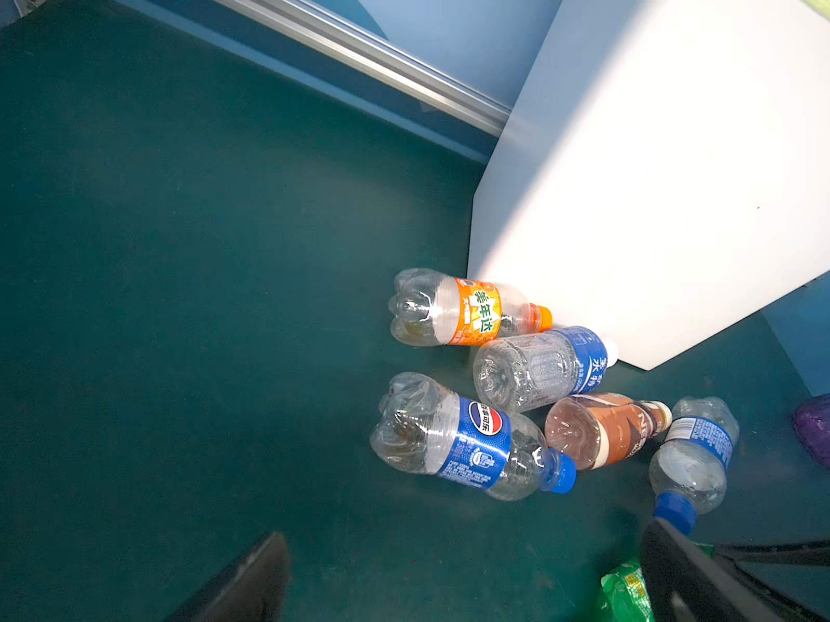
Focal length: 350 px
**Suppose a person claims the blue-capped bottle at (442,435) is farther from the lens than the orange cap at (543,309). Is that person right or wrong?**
wrong

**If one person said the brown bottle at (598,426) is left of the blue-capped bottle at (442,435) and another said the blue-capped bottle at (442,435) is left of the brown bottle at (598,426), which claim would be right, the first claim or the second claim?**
the second claim

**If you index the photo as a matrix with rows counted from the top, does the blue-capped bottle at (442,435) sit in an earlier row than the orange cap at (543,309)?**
no

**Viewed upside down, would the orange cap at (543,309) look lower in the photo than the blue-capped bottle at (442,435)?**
yes

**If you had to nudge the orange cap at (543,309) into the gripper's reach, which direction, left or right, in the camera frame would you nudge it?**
left

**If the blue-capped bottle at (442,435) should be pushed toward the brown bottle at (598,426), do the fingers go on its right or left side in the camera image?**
left

